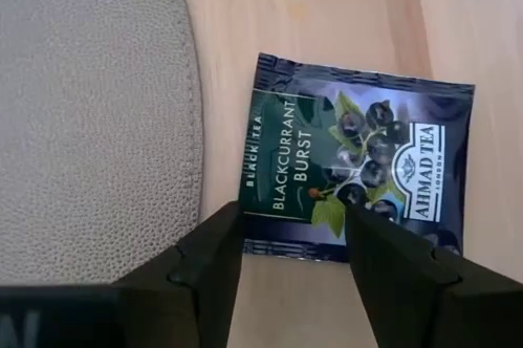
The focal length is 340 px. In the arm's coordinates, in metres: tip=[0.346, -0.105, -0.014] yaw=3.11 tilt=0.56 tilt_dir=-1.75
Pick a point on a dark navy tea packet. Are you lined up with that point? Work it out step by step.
Dark navy tea packet: at (355, 159)
Where the gripper would land: (295, 221)
Offset right in the picture ≈ 0.017 m
Offset up in the picture ≈ 0.019 m
Picture right, in the arm's axes = (cos(yaw), sin(yaw)) = (cos(3.11), sin(3.11)) = (-1.000, 0.032)
Picture up, in the arm's axes = (-sin(yaw), cos(yaw)) = (-0.032, -1.000)
Move = offset right * picture right + offset up * picture up = 0.017 * (-1.000, 0.032) + 0.019 * (-0.032, -1.000) = (-0.018, -0.018) m
Goal = tip + move = (0.346, -0.105) + (-0.018, -0.018) = (0.328, -0.123) m
Length of the move = sqrt((-0.018)^2 + (-0.018)^2) = 0.025 m
Lined up (within 0.02 m)? 0.025 >= 0.02, so no
